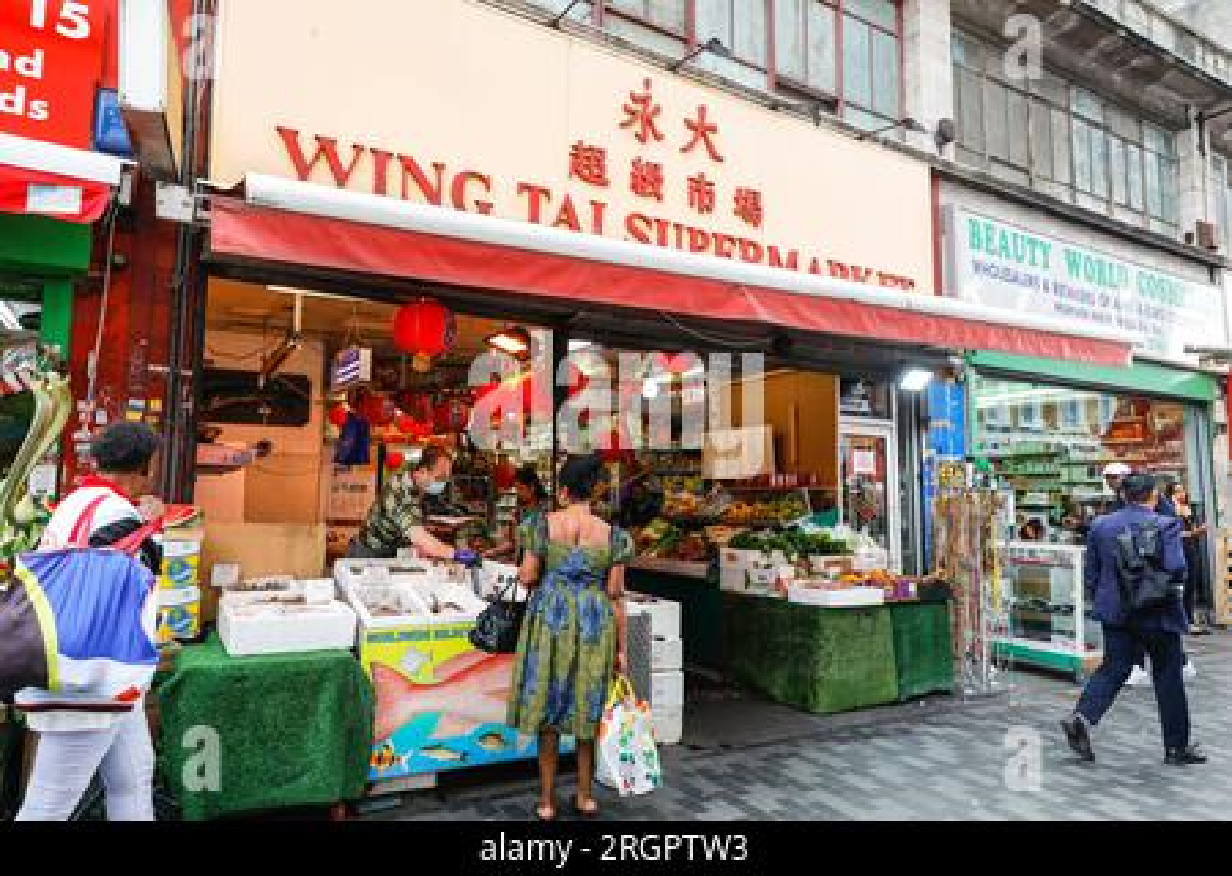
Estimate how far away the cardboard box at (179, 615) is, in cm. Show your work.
Edge pixels: (179, 587), (179, 640)
True size ≈ 29.2 cm
Size in the image = 640 - 587 = 53 px
Focal length ≈ 800 px
Distance = focal length · true size / size in the image = 800 · 29.2 / 53 = 440.8 cm
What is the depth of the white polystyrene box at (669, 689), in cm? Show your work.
Edge pixels: (667, 671), (667, 709)
True size ≈ 27.6 cm
Size in the image = 709 - 671 = 38 px
Distance = focal length · true size / size in the image = 800 · 27.6 / 38 = 581.1 cm
